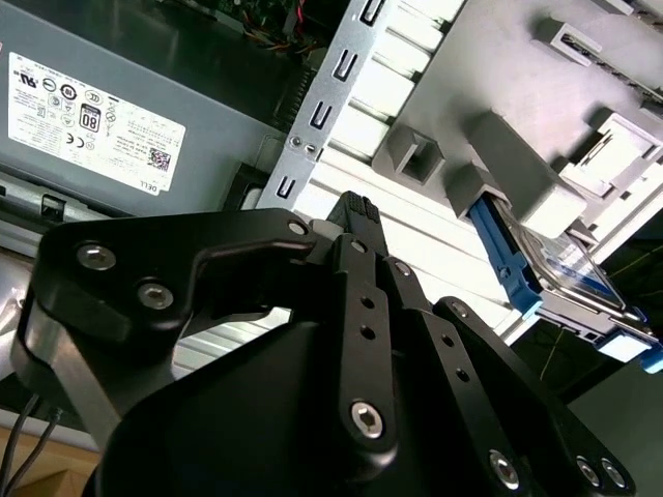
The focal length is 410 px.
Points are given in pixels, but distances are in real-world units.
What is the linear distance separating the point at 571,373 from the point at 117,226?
6.711ft

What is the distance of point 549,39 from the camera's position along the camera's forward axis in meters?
0.283

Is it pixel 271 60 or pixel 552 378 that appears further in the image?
pixel 552 378

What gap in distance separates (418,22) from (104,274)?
0.307 meters

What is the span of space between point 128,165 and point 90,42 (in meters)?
0.055

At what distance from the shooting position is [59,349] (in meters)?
0.071

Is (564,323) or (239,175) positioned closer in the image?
(239,175)

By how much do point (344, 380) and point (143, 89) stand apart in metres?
0.168

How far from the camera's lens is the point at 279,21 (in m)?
0.287

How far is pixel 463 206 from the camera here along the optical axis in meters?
0.343

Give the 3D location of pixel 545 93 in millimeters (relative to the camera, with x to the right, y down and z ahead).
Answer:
(171, -122, 323)

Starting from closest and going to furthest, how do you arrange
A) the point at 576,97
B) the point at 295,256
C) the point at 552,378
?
1. the point at 295,256
2. the point at 576,97
3. the point at 552,378

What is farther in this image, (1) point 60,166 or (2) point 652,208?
(2) point 652,208

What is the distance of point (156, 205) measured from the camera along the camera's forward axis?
0.702ft

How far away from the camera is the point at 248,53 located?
268 millimetres

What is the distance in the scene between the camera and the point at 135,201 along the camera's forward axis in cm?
21.3

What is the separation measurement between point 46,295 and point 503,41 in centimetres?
33.6

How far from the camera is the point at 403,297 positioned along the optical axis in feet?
0.370

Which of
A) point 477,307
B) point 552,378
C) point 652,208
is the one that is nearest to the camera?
point 652,208

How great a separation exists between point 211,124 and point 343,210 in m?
0.082

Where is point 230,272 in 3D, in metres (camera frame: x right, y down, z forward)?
(-0.024, 0.006, 0.098)

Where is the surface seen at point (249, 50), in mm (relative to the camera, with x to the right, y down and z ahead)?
(-54, -132, 273)

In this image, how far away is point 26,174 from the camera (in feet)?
0.671
